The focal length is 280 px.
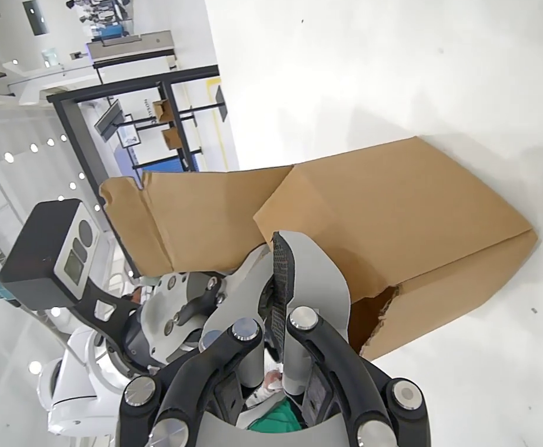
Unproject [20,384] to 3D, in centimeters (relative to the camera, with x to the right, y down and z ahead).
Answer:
(-339.2, 215.5, 356.8)

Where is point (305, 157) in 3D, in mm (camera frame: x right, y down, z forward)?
(30, -68, 310)

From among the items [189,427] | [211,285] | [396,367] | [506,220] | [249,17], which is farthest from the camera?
[249,17]

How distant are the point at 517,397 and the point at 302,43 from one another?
0.297 m

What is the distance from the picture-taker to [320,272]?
3.76 inches

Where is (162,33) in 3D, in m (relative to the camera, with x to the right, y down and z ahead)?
(-1.295, -2.191, 3.461)

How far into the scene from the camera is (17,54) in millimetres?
4458

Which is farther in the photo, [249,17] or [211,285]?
[249,17]

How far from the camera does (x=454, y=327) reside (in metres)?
0.179

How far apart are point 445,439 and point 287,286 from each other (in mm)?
253

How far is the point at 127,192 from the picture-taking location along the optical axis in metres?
0.151

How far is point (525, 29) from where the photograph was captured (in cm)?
10.3

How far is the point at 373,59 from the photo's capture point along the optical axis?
18.1cm

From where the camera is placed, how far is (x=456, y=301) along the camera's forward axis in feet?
0.418

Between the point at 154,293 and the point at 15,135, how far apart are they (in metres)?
6.090

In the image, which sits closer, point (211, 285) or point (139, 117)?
point (211, 285)

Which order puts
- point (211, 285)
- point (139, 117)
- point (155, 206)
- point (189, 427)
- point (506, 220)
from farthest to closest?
1. point (139, 117)
2. point (211, 285)
3. point (155, 206)
4. point (506, 220)
5. point (189, 427)

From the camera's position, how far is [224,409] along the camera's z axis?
73mm

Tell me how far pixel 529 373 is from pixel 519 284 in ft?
0.175

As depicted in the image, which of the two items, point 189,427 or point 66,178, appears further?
point 66,178

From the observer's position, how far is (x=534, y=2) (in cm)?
9.7

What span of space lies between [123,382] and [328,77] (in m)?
0.293

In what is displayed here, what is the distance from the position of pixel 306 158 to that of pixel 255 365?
25.6cm
